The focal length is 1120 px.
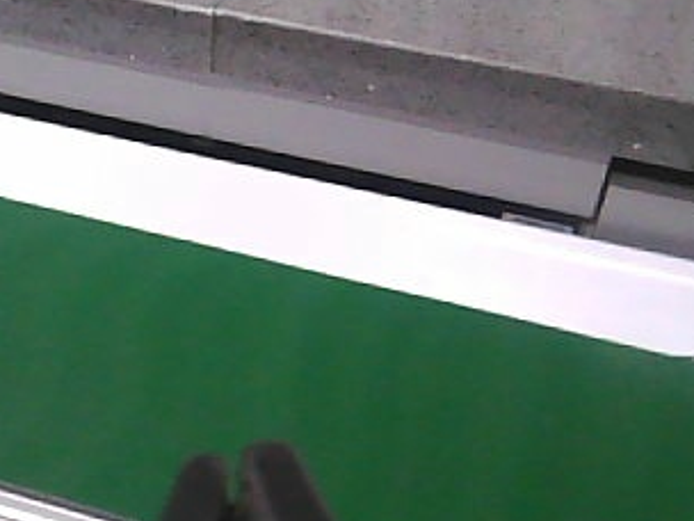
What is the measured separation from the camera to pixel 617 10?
25.77 inches

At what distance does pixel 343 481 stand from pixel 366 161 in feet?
0.97

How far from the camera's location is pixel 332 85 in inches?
23.97

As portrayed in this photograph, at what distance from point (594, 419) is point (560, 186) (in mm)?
235

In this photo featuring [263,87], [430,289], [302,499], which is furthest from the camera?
[263,87]

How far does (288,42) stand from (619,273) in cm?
21.4

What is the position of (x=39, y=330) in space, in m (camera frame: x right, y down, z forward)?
(-0.117, 0.027, 0.419)

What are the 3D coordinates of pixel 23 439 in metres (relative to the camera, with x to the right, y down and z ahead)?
(-0.109, 0.061, 0.375)

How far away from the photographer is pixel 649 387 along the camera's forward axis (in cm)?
43.5

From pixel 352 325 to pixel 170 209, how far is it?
20.3cm

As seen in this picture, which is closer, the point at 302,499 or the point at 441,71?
the point at 302,499

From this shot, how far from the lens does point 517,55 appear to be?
594 mm

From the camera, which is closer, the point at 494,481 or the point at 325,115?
the point at 494,481

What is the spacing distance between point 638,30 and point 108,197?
0.999ft

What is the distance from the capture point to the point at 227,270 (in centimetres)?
46.0

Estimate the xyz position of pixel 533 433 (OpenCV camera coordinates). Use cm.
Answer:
(6.5, 6.1, 41.0)

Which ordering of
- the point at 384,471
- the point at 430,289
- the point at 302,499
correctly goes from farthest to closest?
the point at 430,289
the point at 384,471
the point at 302,499

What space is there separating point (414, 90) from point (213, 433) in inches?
10.68

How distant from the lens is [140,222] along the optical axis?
59.9cm

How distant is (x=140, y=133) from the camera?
665 mm

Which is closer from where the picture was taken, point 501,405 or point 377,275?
point 501,405

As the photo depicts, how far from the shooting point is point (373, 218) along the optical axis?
2.064 ft

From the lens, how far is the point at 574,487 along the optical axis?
391 mm
